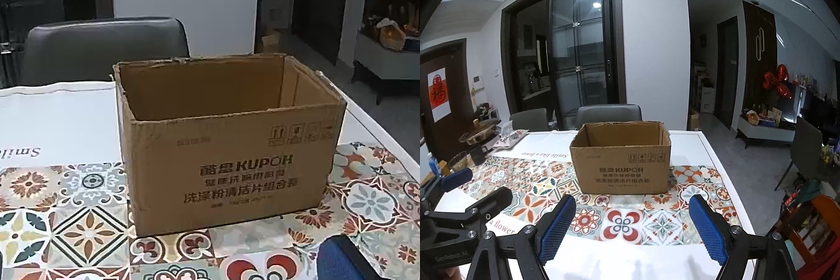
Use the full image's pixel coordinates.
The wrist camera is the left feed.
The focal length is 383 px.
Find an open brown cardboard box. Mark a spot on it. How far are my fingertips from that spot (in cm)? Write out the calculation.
Where the fingertips would meet: pixel (158, 229), depth ≈ 13.1 cm
Open brown cardboard box: pixel (226, 155), depth ≈ 37.9 cm
Ahead = object depth - fingertip depth = 37.9 - 13.1 = 24.8 cm
Right of the fingertips ≈ 6.8 cm
Down from the fingertips ≈ -0.9 cm
Straight-line distance = √(ahead² + right² + down²) = √(24.8² + 6.8² + (-0.9)²) = 25.7 cm
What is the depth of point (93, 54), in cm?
83.7
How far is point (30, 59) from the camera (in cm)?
82.7
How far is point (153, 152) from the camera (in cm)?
36.1
